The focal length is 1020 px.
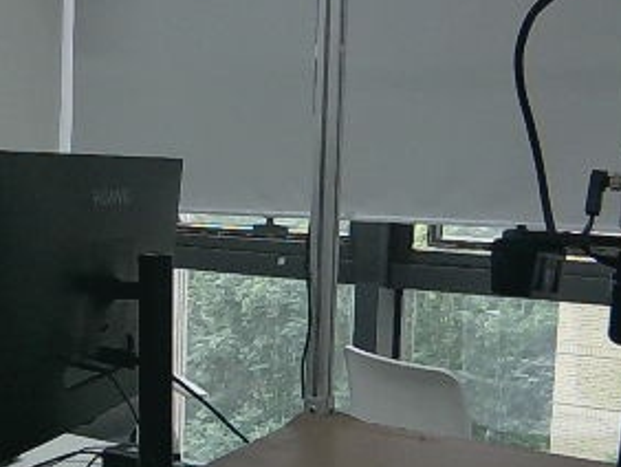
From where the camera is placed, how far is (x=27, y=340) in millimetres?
1039

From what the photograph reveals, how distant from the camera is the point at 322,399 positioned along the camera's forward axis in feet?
4.588

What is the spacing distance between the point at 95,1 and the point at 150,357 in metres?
1.922

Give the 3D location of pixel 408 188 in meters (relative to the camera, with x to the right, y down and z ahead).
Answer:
(0.237, -0.111, 2.585)

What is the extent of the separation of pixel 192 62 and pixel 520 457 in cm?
180.0

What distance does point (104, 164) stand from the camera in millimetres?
1182

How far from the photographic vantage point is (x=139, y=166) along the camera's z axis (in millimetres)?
1287

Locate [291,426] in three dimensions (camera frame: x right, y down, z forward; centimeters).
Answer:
(-2.4, 24.9, 132.5)

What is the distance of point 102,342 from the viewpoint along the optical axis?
47.86 inches

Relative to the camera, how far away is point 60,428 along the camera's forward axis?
1.131m

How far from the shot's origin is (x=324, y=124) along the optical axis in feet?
4.515

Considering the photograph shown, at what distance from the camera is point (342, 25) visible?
1.388m

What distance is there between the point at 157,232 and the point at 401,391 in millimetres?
956

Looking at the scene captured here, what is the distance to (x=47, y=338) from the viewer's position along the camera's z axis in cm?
107.7

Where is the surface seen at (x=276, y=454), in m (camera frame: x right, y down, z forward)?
(-0.040, 0.259, 1.199)

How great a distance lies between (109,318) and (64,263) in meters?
0.150
